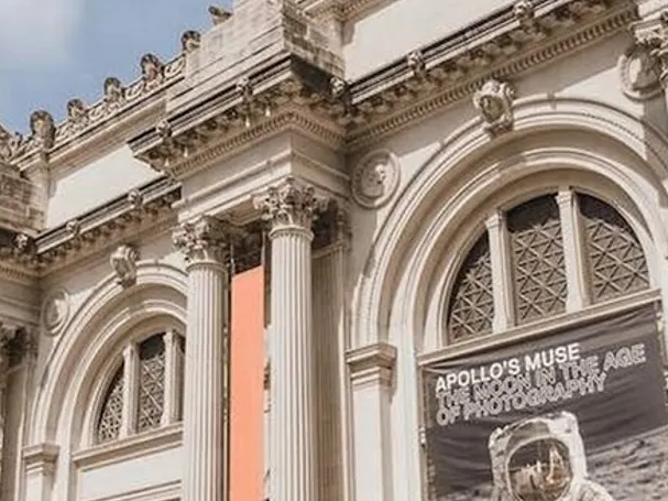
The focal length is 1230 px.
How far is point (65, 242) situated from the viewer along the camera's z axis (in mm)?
24354

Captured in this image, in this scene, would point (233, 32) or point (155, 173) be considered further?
point (155, 173)

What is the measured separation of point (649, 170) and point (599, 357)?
255 cm

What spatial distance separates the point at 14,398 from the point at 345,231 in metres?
9.20

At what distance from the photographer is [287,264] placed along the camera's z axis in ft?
60.8

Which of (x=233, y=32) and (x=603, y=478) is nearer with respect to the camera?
(x=603, y=478)

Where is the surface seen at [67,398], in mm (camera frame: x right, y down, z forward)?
(-5300, 2936, 24228)

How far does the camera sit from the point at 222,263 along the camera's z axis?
1994 cm

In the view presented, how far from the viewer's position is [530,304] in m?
17.4

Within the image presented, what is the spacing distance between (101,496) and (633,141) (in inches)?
474

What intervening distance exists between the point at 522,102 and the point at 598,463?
5.30 m

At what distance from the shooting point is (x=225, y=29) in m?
20.4

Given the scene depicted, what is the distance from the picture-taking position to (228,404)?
19085mm

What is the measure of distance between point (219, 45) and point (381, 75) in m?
2.96

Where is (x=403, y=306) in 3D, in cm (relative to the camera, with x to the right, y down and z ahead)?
(105, 85, 1874)

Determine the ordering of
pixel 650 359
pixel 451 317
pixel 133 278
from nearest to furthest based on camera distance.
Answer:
1. pixel 650 359
2. pixel 451 317
3. pixel 133 278

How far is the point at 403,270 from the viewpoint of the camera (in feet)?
62.2

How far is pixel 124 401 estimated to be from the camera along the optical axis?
23134 mm

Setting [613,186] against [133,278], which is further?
[133,278]

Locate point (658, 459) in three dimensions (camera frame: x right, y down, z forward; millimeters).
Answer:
(3979, 2567, 15267)

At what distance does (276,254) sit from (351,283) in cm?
135

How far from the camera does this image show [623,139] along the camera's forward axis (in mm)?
16600

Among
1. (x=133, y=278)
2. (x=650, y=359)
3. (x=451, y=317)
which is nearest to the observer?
(x=650, y=359)
